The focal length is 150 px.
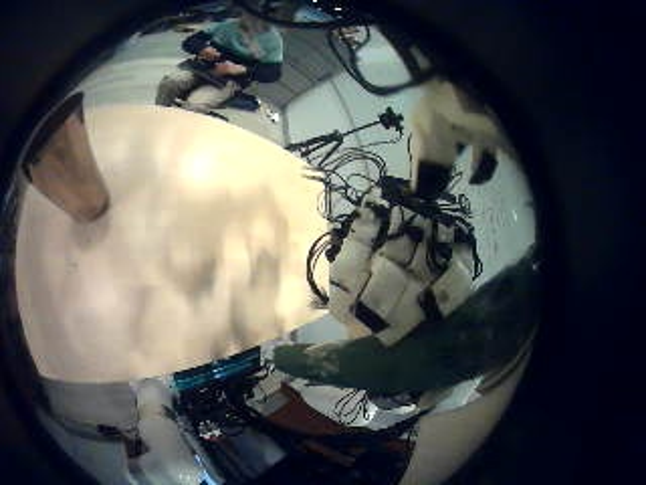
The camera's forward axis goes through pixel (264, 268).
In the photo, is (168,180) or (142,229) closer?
(142,229)

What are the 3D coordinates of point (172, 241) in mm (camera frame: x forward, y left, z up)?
(318, 224, 65)

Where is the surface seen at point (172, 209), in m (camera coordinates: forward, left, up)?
(0.313, 0.229, 0.144)

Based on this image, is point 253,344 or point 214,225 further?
point 253,344

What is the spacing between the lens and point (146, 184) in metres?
0.27

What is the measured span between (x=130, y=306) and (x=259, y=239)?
400 millimetres

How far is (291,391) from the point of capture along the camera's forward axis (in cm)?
141.2

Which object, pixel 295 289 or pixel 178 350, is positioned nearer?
pixel 178 350

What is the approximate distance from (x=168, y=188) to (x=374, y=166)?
49.92 inches

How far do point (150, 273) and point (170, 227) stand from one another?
0.387 ft

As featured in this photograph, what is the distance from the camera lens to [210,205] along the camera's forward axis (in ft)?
1.23

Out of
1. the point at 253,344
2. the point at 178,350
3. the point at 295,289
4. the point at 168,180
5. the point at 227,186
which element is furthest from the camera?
the point at 295,289

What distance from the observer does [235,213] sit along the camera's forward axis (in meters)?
0.42

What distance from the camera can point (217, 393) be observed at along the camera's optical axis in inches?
17.26

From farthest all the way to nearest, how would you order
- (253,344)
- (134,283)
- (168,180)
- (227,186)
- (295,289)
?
1. (295,289)
2. (253,344)
3. (227,186)
4. (168,180)
5. (134,283)

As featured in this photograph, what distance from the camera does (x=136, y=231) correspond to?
263 mm

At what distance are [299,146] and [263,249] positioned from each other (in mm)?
763

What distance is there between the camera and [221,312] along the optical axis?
15.73 inches

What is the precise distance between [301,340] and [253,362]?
1.13 m

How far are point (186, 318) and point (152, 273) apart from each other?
0.446 feet

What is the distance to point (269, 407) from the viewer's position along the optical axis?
133.1 centimetres

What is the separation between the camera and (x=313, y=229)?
681 mm

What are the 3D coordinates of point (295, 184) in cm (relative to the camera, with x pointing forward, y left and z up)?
(60.0, -12.4, 36.5)
